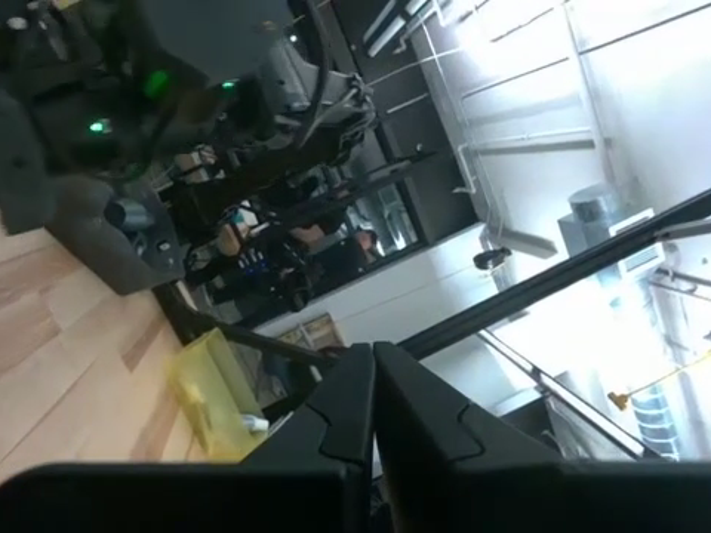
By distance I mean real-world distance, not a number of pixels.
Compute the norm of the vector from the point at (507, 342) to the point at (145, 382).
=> 461 centimeters
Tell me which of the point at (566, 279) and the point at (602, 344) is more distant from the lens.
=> the point at (602, 344)
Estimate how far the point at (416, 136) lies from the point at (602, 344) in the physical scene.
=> 272 centimeters
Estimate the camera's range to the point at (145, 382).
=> 57 centimeters
